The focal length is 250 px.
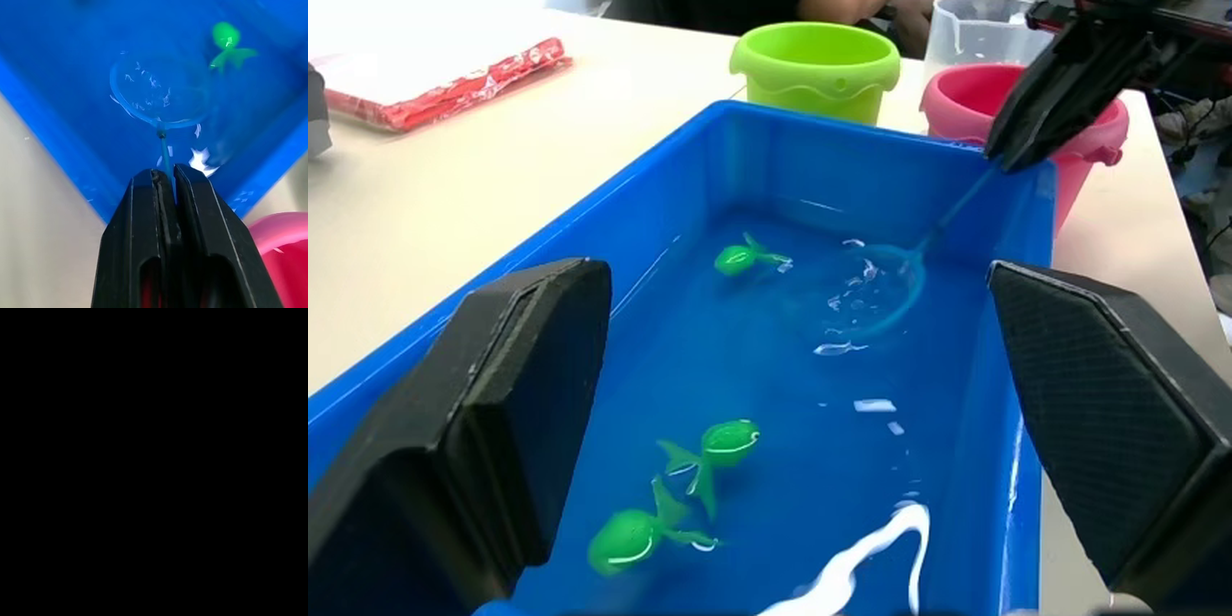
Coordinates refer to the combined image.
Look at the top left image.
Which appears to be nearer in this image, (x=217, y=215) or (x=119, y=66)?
(x=217, y=215)

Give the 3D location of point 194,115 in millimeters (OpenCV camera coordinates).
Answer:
(29, -27, 179)

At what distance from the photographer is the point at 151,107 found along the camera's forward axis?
172mm

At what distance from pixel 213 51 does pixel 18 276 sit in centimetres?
21.8

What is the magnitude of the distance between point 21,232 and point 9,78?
0.377 ft

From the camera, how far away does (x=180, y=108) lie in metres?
0.178

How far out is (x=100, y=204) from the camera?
0.100 meters

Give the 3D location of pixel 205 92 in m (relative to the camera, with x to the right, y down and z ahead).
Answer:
(0.038, -0.046, 0.185)

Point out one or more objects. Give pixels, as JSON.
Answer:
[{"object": "net", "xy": [161, 89]}]

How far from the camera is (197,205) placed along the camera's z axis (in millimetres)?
66

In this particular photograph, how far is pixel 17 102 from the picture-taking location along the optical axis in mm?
112

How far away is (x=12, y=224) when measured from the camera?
0.179 meters

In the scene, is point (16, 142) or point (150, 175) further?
point (16, 142)

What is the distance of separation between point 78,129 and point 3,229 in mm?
92

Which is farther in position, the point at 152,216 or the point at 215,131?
the point at 215,131

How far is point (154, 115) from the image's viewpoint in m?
0.170

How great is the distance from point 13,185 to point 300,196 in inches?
8.41

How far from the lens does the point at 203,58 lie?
7.59 inches
